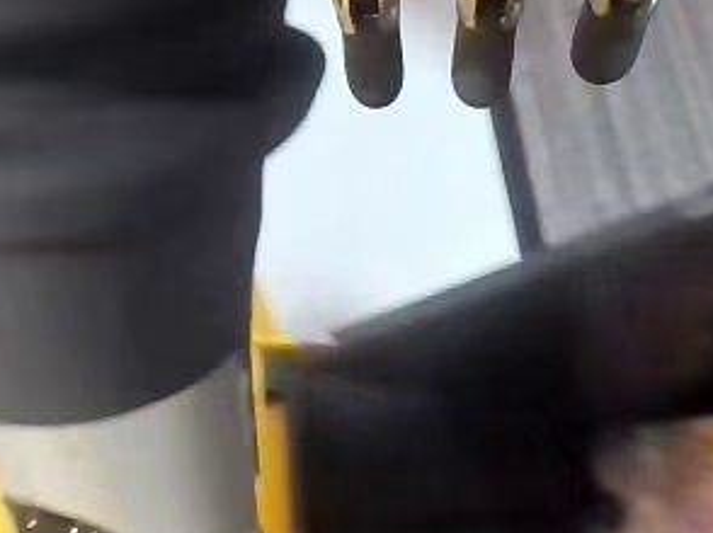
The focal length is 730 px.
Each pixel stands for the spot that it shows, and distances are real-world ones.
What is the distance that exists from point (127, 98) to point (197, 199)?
1.0cm

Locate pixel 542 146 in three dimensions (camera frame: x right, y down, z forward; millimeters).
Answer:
(201, -132, 786)

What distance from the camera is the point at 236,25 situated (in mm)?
50

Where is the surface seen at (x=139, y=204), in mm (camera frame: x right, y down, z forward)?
(-16, -5, 53)

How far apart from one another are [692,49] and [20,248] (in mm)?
745

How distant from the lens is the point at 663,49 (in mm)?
706

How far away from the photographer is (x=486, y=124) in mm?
842

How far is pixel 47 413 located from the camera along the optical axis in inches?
2.62

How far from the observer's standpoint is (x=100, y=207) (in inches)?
2.04

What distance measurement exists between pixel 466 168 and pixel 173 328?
0.722 metres

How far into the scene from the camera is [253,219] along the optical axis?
0.230 feet

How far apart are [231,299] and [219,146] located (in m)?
0.020

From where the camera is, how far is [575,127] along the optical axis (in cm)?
76.1

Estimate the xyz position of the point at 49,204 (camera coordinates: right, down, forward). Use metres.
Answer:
(-0.021, -0.004, 0.051)

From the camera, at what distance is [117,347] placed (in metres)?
0.064

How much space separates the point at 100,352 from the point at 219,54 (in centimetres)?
2.9

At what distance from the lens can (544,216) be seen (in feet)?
2.502

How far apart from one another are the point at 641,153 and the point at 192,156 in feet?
2.337
